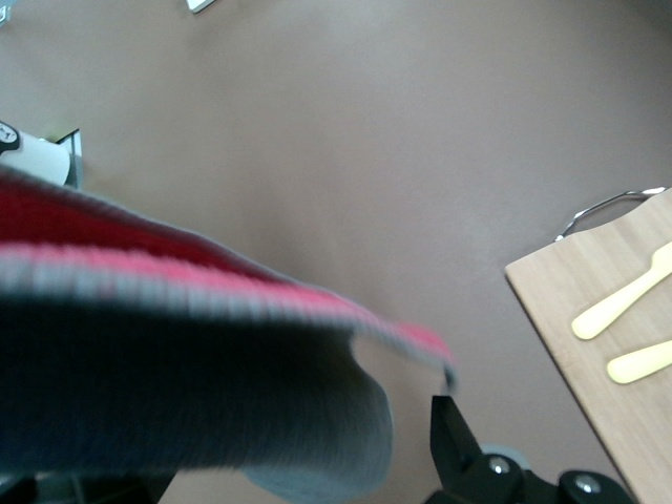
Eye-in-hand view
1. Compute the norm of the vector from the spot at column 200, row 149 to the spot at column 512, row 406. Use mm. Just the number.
573
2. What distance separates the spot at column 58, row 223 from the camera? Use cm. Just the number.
12.3
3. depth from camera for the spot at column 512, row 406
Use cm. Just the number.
40.6
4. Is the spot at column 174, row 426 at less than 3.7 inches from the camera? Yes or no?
No.
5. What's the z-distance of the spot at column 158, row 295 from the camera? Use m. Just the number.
0.125
